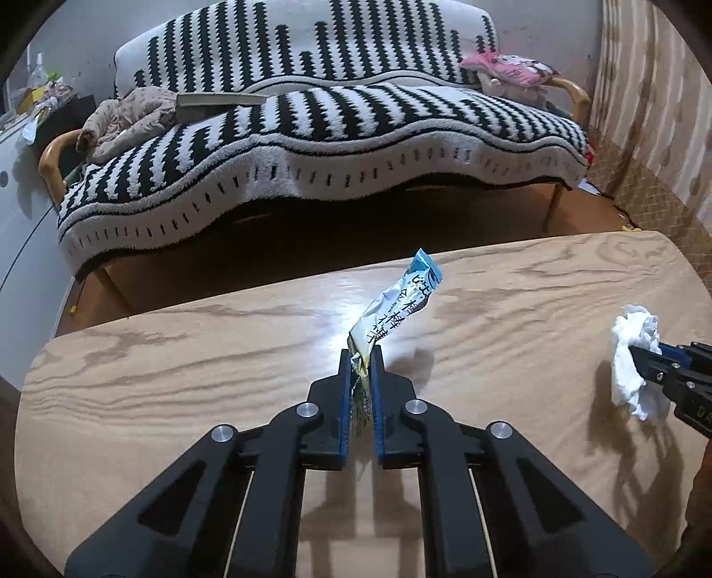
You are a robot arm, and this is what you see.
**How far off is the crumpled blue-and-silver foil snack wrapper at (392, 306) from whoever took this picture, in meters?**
0.12 m

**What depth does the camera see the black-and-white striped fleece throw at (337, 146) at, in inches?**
18 in

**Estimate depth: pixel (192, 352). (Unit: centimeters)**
16 cm

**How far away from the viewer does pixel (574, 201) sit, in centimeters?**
117 cm

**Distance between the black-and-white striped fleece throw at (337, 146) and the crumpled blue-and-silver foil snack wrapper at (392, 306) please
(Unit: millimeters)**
431 mm

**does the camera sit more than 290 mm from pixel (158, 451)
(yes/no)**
No

